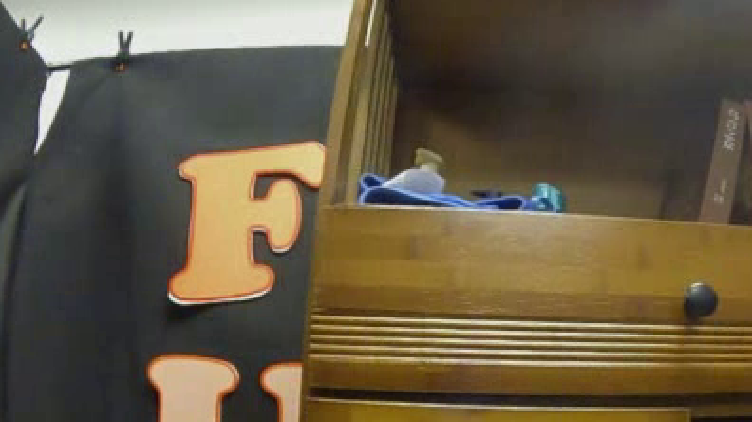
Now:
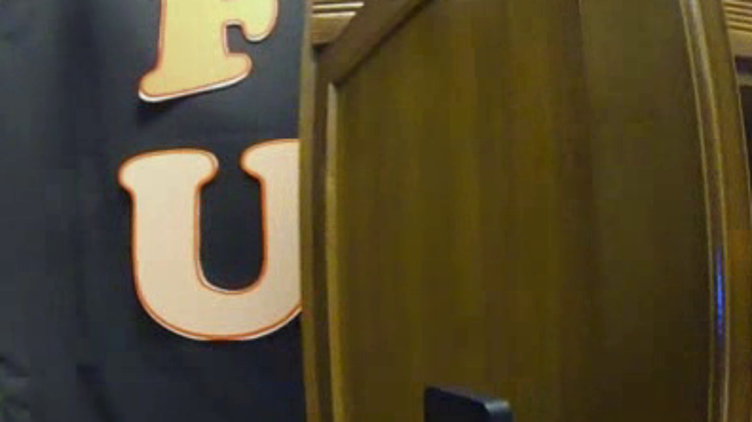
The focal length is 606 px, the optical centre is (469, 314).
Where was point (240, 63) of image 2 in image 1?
[263, 276]
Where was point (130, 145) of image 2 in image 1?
[159, 343]
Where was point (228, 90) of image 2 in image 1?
[252, 303]
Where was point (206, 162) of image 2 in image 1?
[228, 373]
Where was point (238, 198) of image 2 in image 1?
[256, 412]
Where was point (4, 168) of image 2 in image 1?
[39, 338]
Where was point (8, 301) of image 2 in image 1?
out of view
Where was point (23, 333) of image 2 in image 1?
out of view
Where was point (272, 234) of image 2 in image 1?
out of view
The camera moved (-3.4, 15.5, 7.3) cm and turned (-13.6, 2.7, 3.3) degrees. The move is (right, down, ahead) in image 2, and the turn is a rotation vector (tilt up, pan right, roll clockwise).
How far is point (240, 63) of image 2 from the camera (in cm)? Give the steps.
Same point in image 1: (263, 276)
Lens distortion: too large to triangulate
Depth ≈ 78.9 cm
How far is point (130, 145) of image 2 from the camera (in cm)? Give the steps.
Same point in image 1: (159, 343)
Lens distortion: too large to triangulate
Depth ≈ 79.2 cm
